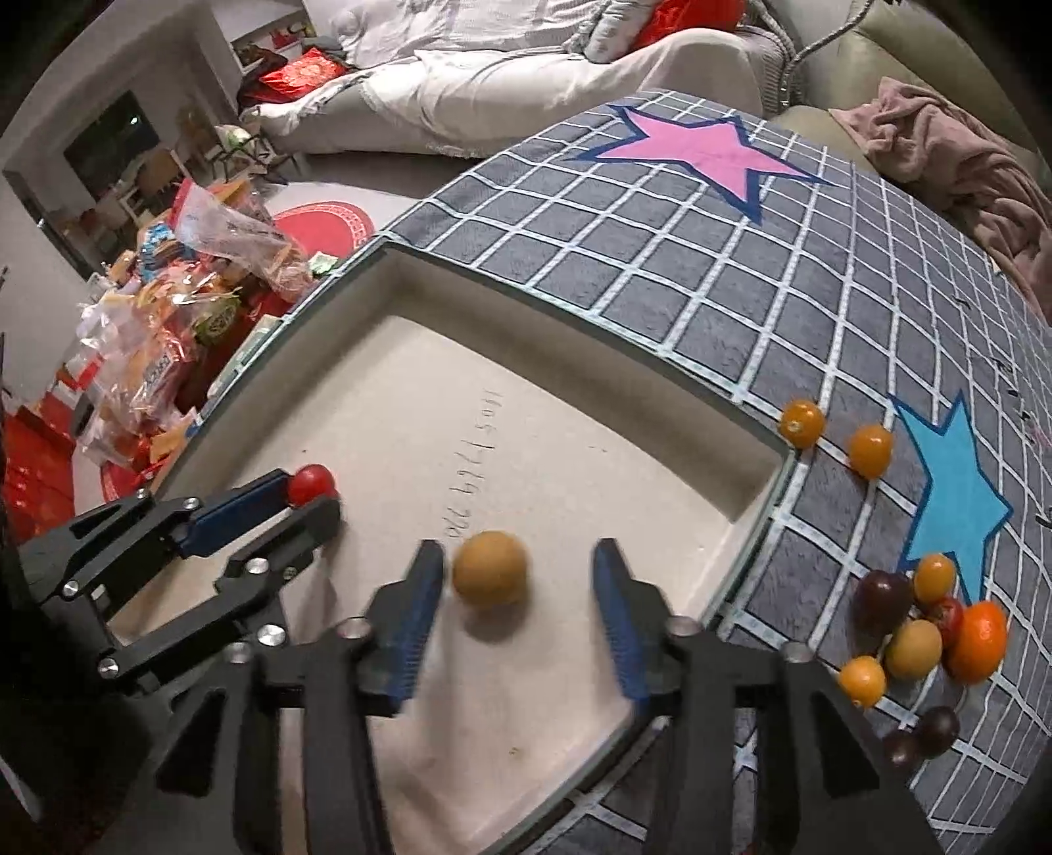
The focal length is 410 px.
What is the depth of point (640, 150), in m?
0.257
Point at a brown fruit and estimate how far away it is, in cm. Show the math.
Location: (491, 565)
Endpoints: (452, 569), (527, 569)
Size in the image = 527 - 452 = 75 px
True size ≈ 2.3 cm
Distance from the camera = focal length · true size / size in the image = 410 · 2.3 / 75 = 12.6 cm
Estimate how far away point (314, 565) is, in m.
0.149
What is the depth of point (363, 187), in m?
1.428
